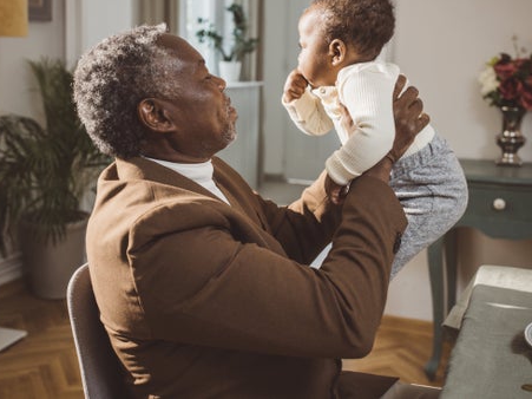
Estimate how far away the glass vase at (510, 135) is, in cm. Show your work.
Edges: (510, 106), (510, 165)
Real size ≈ 25.0 cm
Size in pixels = 165 − 106 = 59 px
Focal length ≈ 670 px
Depth = focal length × real size ÷ size in pixels = 670 × 25.0 ÷ 59 = 283.9 cm
